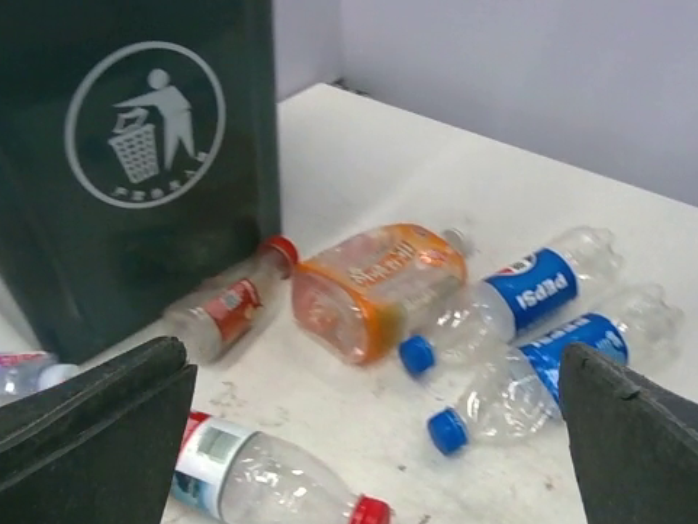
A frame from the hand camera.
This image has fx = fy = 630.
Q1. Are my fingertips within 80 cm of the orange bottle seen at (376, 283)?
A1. yes

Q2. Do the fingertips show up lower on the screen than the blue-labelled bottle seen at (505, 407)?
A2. no

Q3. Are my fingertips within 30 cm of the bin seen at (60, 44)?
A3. no

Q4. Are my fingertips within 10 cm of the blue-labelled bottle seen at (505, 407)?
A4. no

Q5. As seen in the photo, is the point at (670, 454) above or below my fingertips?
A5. below

